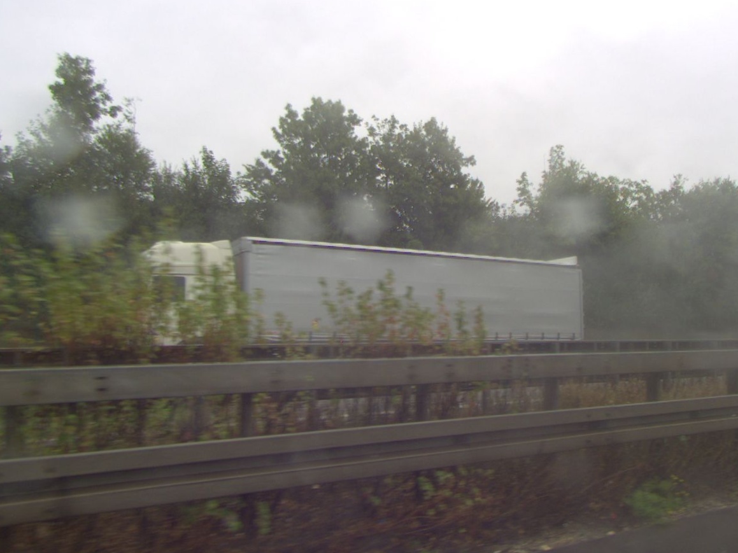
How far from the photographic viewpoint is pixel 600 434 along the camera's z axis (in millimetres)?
4969

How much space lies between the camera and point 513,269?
2309cm

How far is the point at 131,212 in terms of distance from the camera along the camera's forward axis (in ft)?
89.1

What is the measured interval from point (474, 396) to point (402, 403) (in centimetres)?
72

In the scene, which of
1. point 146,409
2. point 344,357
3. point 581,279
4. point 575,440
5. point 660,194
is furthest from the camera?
point 660,194

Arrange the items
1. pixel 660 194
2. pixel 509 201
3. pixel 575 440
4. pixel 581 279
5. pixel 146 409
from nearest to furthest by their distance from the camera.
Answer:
pixel 146 409, pixel 575 440, pixel 581 279, pixel 509 201, pixel 660 194

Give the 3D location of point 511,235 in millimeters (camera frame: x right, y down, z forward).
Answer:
(9044, -2502, 39409)

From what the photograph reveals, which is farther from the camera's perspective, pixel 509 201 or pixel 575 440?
pixel 509 201

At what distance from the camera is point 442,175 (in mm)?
35292

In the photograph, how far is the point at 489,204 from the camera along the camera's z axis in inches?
1730

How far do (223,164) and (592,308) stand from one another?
59.0 ft

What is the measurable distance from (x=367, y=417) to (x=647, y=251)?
4278cm

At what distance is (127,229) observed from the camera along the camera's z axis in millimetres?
27219

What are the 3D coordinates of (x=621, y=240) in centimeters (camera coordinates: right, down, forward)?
(1684, -233, 4141)

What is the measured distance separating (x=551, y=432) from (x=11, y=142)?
29.1 metres

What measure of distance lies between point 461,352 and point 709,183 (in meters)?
53.4

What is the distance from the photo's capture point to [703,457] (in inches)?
224

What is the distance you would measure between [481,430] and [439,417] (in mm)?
416

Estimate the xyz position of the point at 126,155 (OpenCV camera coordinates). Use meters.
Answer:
(-11.13, -5.31, 29.50)

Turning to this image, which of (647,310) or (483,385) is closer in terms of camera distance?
(483,385)

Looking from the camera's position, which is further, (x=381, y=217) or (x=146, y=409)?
(x=381, y=217)

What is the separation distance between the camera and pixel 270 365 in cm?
391

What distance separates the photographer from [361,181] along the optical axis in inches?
1346
